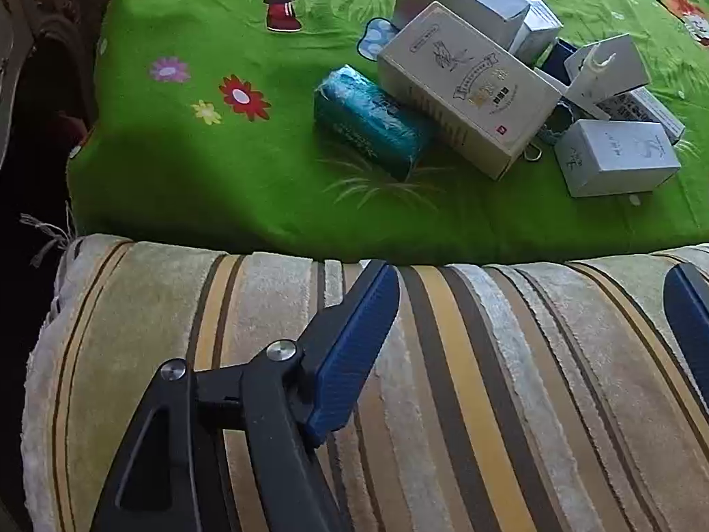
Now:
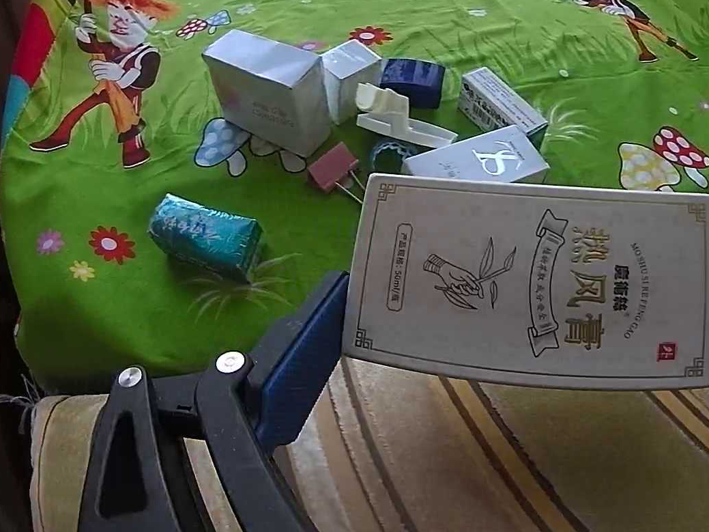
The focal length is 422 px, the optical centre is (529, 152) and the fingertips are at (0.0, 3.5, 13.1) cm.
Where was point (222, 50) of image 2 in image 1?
out of view
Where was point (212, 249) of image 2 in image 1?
[387, 134]
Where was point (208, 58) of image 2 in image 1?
out of view
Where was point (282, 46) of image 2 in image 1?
out of view
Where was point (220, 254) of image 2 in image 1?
[394, 142]
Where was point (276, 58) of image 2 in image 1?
out of view
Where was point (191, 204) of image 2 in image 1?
[371, 84]
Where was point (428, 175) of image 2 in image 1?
[597, 140]
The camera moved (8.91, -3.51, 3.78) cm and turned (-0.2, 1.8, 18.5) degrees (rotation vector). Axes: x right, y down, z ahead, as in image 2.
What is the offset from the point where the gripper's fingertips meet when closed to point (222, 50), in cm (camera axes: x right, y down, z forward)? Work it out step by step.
Match in image 1: out of view, so can't triangulate
Estimated depth ~ 21.7 cm
Right of the camera ~ -20.1 cm
Down from the camera ~ -6.7 cm
From the fingertips = (right, down, depth) - fingertips = (-20.1, -6.7, 21.7) - (0.0, 3.5, 13.1) = (-20.1, -10.2, 8.6) cm
Between the fingers? no
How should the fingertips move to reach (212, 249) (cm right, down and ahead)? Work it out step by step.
Match in image 1: (387, 134)
Lens distortion: too large to triangulate
Estimated depth ~ 17.6 cm
Right of the camera ~ -17.1 cm
Down from the camera ~ 5.2 cm
From the fingertips = (right, down, depth) - fingertips = (-17.1, 5.2, 17.6) - (0.0, 3.5, 13.1) = (-17.1, 1.7, 4.5) cm
Between the fingers? no
